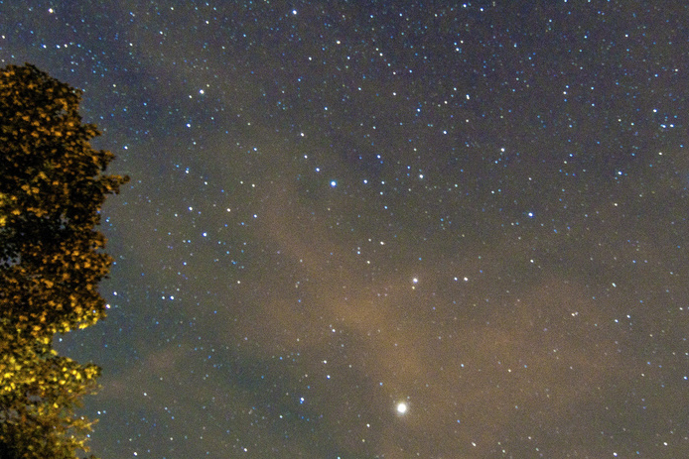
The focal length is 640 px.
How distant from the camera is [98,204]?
13.0 m

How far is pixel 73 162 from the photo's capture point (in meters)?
12.7

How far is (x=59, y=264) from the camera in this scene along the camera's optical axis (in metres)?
12.3

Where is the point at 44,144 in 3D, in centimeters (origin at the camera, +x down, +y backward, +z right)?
(-174, -1251, -542)

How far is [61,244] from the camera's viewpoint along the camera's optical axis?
12411 mm

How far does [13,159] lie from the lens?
486 inches

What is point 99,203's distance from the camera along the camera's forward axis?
1303 cm

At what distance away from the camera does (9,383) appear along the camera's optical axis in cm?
1069

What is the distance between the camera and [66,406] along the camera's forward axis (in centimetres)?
1167

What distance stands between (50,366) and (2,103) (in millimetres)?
4889

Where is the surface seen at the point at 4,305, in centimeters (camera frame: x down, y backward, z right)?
(111, -1178, -555)

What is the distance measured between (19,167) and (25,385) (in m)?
3.91

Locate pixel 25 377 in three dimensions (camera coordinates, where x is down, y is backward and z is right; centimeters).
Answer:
(211, -1091, -475)

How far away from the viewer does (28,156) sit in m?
12.4
